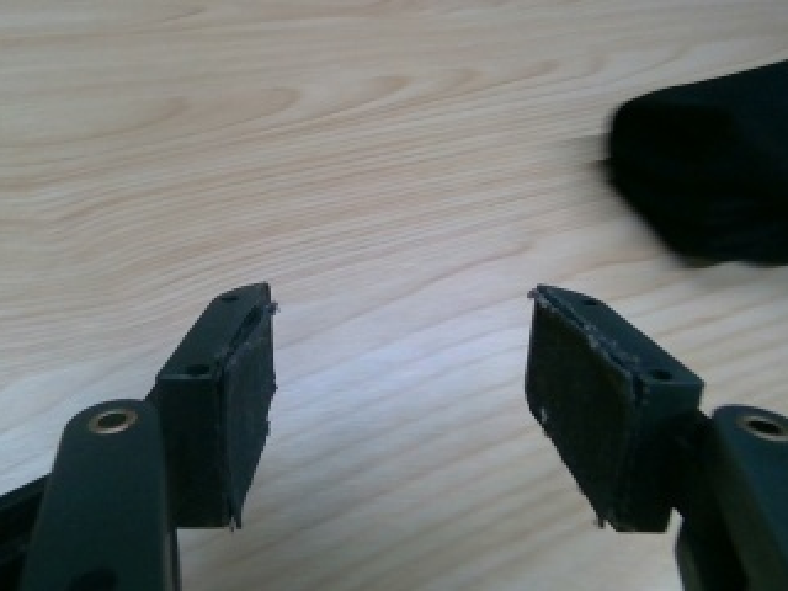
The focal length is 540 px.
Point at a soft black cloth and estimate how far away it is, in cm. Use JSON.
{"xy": [742, 146], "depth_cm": 16.8}
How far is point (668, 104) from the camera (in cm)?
17.9
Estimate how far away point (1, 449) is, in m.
0.114
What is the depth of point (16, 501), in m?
0.062
